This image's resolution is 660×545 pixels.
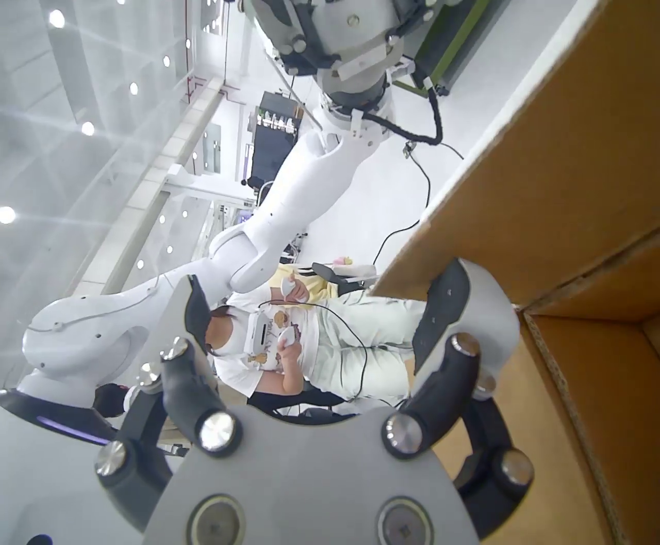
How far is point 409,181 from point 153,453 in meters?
1.735

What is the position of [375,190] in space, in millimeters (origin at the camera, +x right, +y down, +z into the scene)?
(442, -580, 2011)

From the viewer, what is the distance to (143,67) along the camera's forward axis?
422.1 cm

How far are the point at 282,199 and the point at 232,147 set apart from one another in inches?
250.98

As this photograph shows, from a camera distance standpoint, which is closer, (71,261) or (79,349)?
(79,349)

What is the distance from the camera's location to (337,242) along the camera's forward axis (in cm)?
262.7

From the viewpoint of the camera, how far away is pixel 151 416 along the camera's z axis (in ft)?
0.226

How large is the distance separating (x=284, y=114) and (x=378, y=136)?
5365mm

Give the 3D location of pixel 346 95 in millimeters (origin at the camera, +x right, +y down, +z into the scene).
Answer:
(23, -147, 214)

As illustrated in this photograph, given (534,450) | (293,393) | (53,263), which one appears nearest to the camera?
(534,450)

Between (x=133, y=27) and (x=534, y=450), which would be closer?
(x=534, y=450)

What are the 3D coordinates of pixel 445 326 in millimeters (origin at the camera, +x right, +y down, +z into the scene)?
(43, 23, 82)

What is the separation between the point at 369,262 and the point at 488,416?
1900mm

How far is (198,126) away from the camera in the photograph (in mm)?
5487

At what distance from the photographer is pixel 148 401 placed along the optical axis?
69 millimetres

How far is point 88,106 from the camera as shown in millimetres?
3557

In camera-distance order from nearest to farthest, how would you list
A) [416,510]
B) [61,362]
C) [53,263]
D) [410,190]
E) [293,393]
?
[416,510] < [61,362] < [293,393] < [410,190] < [53,263]

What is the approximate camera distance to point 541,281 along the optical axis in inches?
4.99

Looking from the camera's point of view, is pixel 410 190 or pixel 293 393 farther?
pixel 410 190

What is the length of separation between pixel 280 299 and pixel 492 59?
1477 millimetres

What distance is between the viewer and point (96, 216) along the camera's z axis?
4262 millimetres

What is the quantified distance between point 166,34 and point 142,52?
0.749m

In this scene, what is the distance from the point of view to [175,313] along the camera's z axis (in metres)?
0.094
